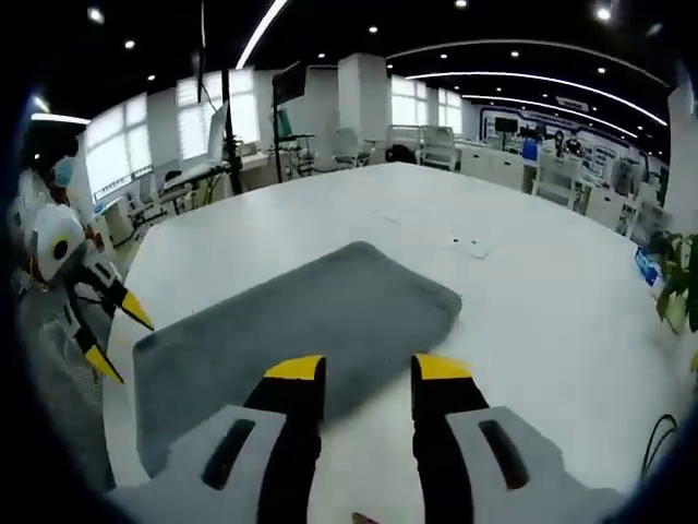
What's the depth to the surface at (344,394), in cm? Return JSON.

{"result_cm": 16.5}

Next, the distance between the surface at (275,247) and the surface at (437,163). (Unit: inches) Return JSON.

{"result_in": 108.5}

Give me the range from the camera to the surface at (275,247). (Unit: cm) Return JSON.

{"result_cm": 38.6}

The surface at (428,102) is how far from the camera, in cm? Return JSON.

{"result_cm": 523.3}

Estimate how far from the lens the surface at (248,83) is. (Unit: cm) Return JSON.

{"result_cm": 342.5}

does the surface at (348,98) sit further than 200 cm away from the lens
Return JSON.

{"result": true}

